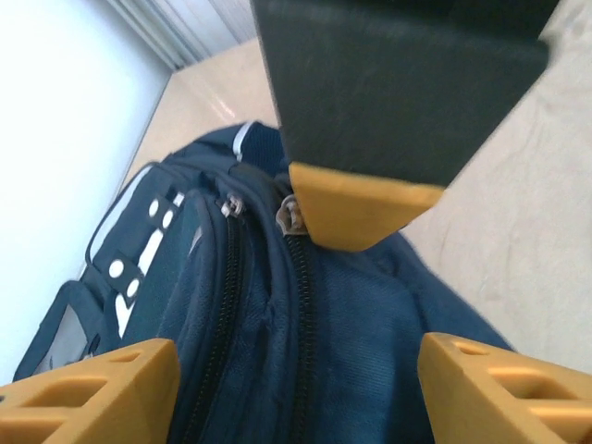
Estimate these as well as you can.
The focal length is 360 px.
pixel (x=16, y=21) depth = 51.9 centimeters
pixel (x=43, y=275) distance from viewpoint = 51.2 centimeters
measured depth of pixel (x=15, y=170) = 49.5 centimeters
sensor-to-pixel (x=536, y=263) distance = 23.8 centimeters
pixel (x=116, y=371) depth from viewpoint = 7.2 centimeters
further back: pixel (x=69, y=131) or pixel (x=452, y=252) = pixel (x=69, y=131)
